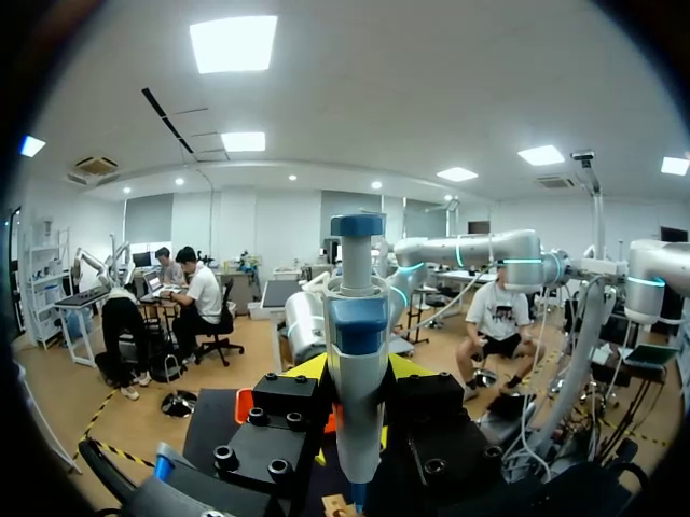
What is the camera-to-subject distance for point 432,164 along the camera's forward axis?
3529 mm

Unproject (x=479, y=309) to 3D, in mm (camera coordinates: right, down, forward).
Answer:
(1011, 328, 1660)

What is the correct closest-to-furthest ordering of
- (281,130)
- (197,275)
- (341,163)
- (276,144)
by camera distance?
1. (197,275)
2. (281,130)
3. (276,144)
4. (341,163)

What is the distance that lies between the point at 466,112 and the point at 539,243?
6.945 feet

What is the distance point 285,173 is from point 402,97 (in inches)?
111.24

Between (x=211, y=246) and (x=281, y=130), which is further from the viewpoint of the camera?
(x=211, y=246)

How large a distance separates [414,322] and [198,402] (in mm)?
3303

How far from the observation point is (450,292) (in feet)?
11.325

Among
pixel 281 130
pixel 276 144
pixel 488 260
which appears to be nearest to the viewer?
pixel 488 260

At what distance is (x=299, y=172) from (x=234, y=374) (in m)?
3.489

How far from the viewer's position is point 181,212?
159.86 inches

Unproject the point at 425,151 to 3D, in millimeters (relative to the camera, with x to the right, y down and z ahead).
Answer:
(1053, -1787, 3012)

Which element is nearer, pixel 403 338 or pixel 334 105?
pixel 334 105

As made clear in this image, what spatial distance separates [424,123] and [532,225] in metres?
4.463

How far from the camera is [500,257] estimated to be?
0.561m

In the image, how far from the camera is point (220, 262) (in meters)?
4.404

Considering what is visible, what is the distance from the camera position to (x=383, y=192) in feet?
18.240

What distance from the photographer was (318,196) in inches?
210.04

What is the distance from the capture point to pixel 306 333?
40.8 centimetres

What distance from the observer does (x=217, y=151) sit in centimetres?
256.9

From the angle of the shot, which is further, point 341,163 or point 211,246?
point 211,246

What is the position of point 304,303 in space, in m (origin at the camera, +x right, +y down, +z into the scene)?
(-0.110, 0.073, 0.486)

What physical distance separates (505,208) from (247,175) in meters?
6.417
